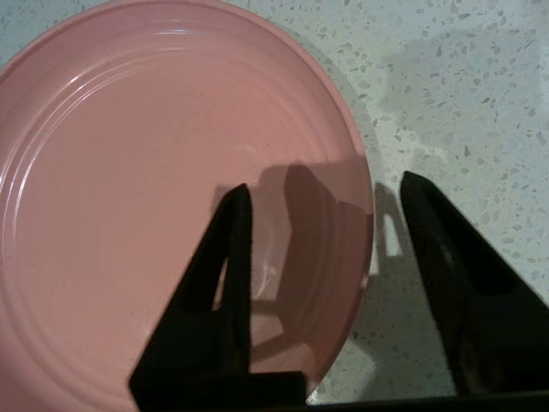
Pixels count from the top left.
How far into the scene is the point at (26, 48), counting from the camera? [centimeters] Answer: 19.6
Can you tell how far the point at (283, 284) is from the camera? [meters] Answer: 0.165
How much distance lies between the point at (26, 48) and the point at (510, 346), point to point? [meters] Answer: 0.237
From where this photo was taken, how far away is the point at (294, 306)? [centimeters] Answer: 16.3
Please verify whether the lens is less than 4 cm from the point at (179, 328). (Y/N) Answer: N
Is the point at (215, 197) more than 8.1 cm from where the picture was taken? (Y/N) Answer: Y
